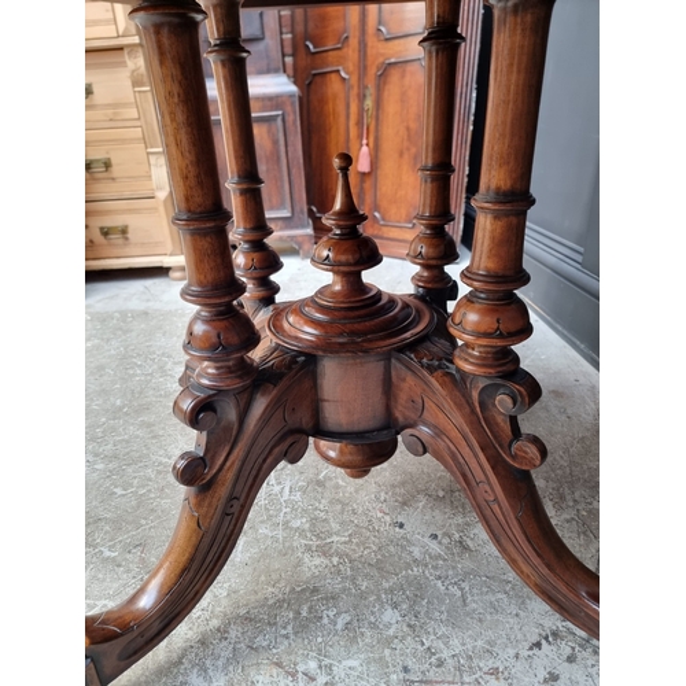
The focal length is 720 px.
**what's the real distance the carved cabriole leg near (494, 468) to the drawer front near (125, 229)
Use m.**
about 1.29 m

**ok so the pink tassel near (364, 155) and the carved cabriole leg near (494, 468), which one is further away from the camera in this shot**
the pink tassel

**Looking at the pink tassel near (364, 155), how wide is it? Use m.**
about 0.04 m

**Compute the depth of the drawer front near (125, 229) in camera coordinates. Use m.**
about 1.87 m

